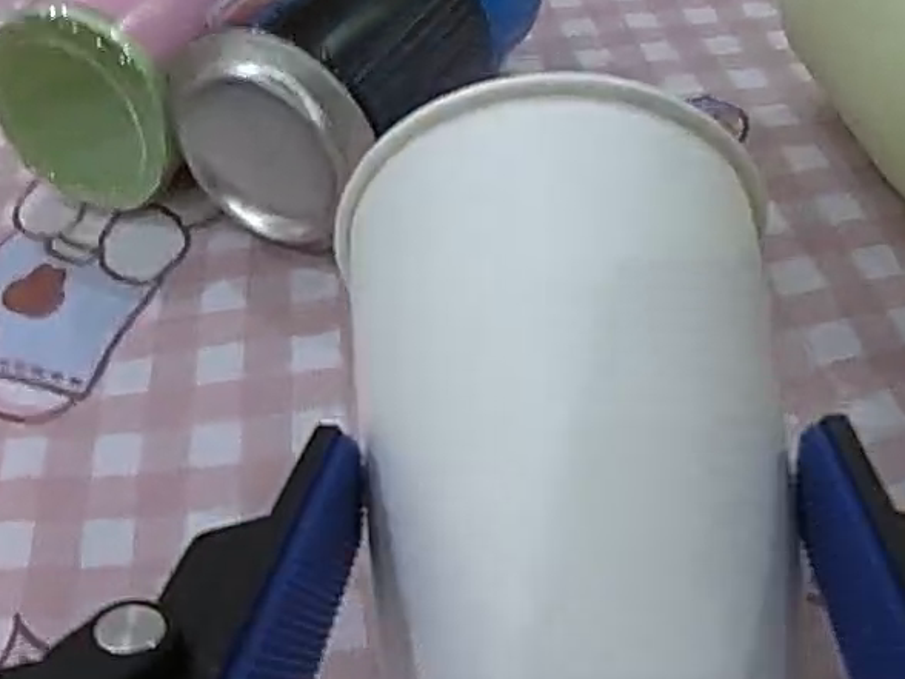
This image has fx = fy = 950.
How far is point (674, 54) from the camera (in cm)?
32.7
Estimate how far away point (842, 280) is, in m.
0.236
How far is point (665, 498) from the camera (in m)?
0.101
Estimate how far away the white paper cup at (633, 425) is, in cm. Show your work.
Physical size ~ 5.3 cm
Edges: (367, 451), (781, 412)
Apparent size = sqrt((781 - 367)**2 + (451 - 412)**2) = 416 px
Distance = focal length * physical size / apparent size = 950 * 5.3 / 416 = 12.1 cm
